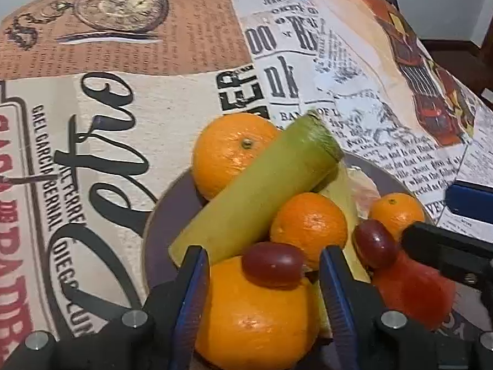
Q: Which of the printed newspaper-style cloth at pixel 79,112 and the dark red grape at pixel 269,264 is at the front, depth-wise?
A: the dark red grape
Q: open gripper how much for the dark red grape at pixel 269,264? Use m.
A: 0.027 m
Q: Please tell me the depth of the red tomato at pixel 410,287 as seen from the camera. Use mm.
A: 151 mm
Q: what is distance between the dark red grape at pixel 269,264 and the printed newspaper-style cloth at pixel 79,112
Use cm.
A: 24.3 cm
